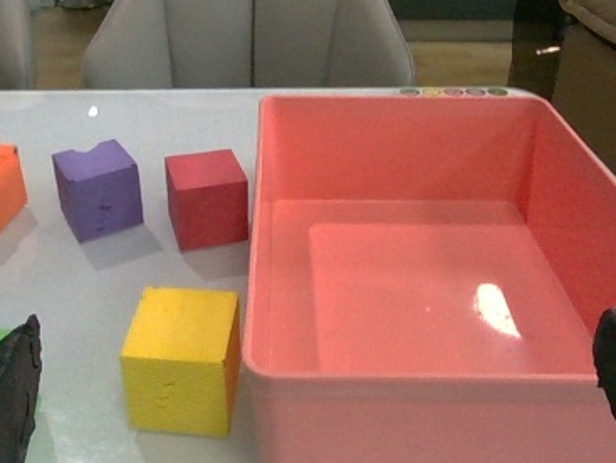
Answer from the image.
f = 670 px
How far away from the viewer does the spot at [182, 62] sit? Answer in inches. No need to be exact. About 41 in.
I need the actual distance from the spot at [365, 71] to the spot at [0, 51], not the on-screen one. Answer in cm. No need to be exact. About 55 cm.
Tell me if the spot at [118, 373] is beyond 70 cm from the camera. No.
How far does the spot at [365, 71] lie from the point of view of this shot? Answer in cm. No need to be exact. About 99 cm.
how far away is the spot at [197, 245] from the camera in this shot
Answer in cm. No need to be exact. About 56 cm.
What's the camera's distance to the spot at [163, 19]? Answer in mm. About 1008 mm.
